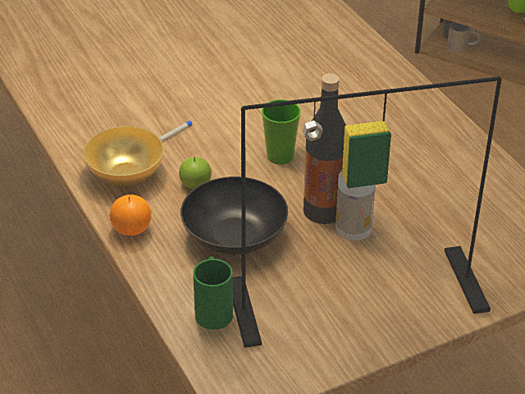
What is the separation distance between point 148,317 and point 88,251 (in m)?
1.156

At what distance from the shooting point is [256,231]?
7.274ft

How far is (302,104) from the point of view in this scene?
252.3cm

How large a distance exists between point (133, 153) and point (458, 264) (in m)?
0.677

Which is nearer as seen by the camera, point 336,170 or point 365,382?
point 365,382

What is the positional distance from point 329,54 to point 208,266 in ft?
2.653

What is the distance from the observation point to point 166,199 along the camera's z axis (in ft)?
7.507

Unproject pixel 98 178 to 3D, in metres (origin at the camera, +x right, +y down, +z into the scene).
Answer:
(-0.311, -0.035, 2.292)

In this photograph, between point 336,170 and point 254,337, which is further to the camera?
point 336,170

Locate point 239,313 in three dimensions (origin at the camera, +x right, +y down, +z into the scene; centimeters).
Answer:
(-4.0, 19.7, 204.8)

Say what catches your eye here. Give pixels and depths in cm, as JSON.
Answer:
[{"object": "bowl", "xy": [124, 155], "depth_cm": 237.4}, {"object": "cup", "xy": [280, 131], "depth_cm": 230.8}]

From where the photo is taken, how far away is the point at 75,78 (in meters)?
2.589

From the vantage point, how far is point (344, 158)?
1.871 meters

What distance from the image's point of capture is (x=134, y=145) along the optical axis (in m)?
2.374

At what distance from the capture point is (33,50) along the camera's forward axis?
2669mm

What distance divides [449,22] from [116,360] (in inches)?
66.48

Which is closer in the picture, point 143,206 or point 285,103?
point 285,103

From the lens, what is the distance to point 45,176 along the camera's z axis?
3.417m
